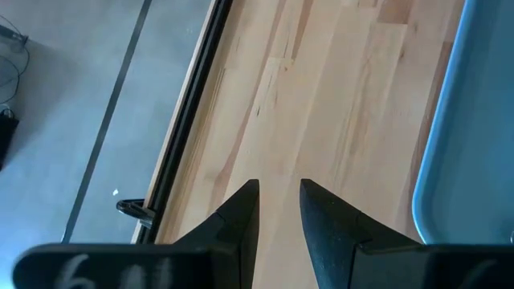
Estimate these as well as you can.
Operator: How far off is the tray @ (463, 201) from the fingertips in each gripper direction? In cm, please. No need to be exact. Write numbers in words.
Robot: right by twenty-one centimetres / down by ten centimetres / forward by fifteen centimetres
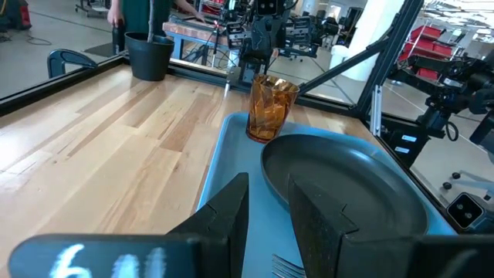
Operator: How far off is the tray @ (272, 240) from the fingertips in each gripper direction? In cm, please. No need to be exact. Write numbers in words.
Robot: right by two centimetres / down by sixteen centimetres / forward by fourteen centimetres
